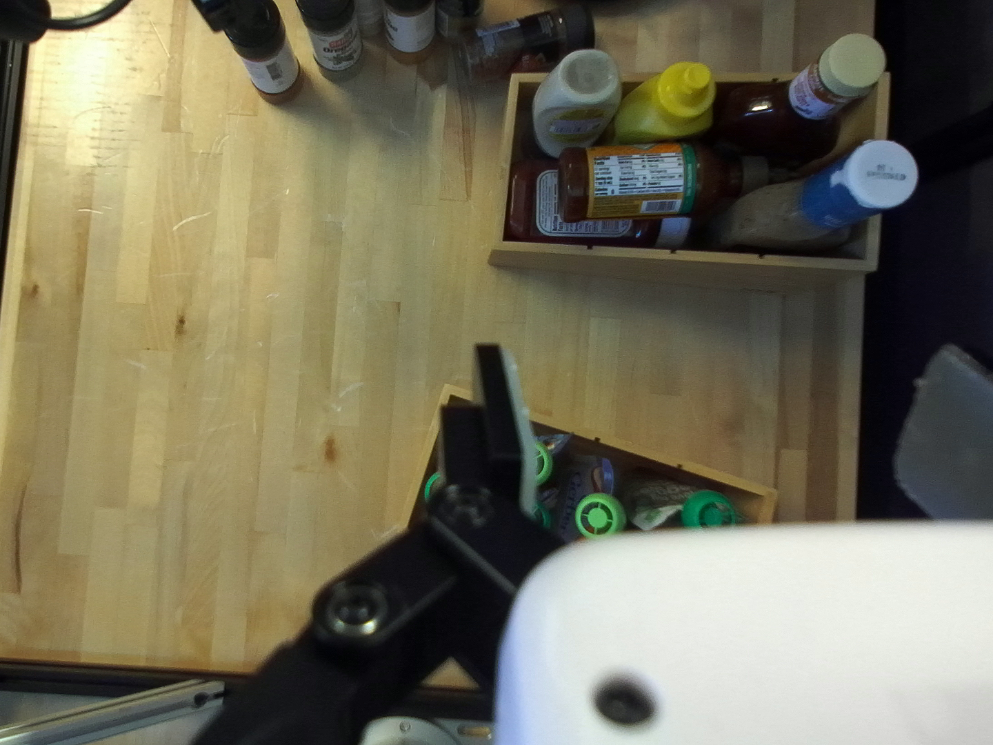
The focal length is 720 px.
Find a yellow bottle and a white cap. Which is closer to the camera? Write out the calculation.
Yellow bottle: pixel (663, 112), depth: about 51.2 cm
White cap: pixel (851, 63), depth: about 43.3 cm
Depths: 43.3 < 51.2
Answer: white cap
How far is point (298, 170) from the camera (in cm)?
65.0
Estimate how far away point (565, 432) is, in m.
0.561
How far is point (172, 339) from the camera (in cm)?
64.2
